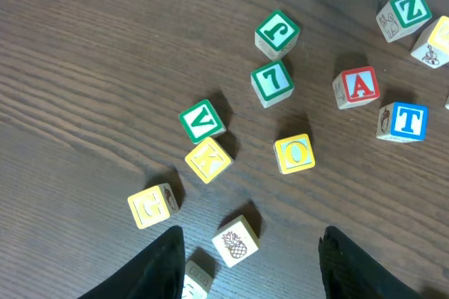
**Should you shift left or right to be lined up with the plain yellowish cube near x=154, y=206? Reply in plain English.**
Relative to the end effector, the plain yellowish cube near x=154, y=206 falls on the left.

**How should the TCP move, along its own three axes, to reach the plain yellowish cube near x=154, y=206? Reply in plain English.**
In the end effector's own frame, reaching the plain yellowish cube near x=154, y=206 takes a move of 82 millimeters to the left, 84 millimeters down and 124 millimeters forward.

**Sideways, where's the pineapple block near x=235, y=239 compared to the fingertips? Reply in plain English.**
The lateral move that lines the hand up with the pineapple block near x=235, y=239 is 12 millimeters to the left.

